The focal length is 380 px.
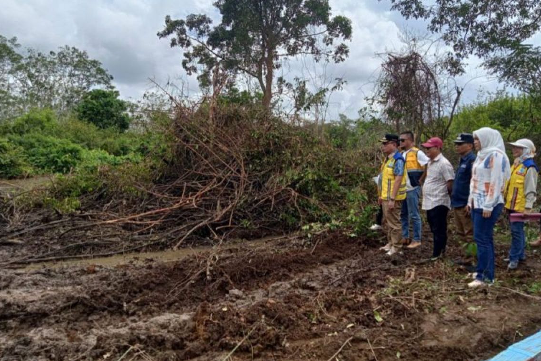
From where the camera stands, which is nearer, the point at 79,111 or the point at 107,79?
the point at 79,111

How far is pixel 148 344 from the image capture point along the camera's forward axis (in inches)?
122

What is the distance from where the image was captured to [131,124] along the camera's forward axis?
11.1m

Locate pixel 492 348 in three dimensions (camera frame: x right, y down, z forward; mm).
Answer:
(1800, 1357, 3073)

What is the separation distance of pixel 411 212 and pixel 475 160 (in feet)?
5.02

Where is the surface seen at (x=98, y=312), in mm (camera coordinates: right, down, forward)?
(-1747, 1341, 3866)

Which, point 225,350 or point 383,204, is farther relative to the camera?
point 383,204

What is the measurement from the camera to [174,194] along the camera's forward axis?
8.40 m

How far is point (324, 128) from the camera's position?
9925 mm

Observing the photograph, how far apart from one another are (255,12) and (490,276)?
1666 centimetres

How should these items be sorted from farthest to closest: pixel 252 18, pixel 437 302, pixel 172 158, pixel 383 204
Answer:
pixel 252 18, pixel 172 158, pixel 383 204, pixel 437 302

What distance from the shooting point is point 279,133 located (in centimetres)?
875

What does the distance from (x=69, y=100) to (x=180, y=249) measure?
98.7 feet

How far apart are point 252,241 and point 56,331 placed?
3.93m

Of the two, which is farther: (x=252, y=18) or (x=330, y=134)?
(x=252, y=18)

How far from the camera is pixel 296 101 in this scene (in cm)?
1039

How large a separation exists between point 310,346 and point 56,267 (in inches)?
176

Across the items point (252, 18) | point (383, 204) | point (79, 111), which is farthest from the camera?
point (79, 111)

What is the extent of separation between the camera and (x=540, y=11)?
9.97 meters

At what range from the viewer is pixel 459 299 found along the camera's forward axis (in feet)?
12.4

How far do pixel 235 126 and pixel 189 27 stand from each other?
1173cm

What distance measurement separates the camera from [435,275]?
446 centimetres

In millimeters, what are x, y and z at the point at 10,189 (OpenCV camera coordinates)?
(-7543, 264, 11068)
